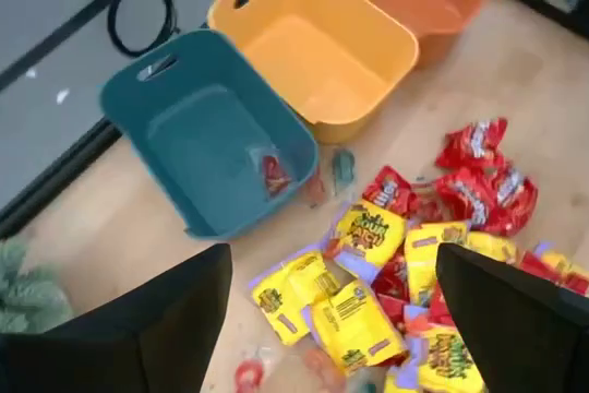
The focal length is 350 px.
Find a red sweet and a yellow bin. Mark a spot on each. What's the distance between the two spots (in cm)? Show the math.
Red sweet: pixel (469, 152), depth ≈ 38.9 cm
Yellow bin: pixel (331, 50), depth ≈ 45.0 cm
Difference in the image plane ≈ 20.3 cm
Depth difference = 45.0 - 38.9 = 6.1 cm
Straight-line distance = √(difference in the image plane² + depth difference²) = √(20.3² + 6.1²) = 21.2 cm
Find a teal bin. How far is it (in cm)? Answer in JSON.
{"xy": [202, 116], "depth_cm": 41.5}
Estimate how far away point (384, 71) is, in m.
0.42
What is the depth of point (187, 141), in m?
0.41
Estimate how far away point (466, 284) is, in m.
0.10
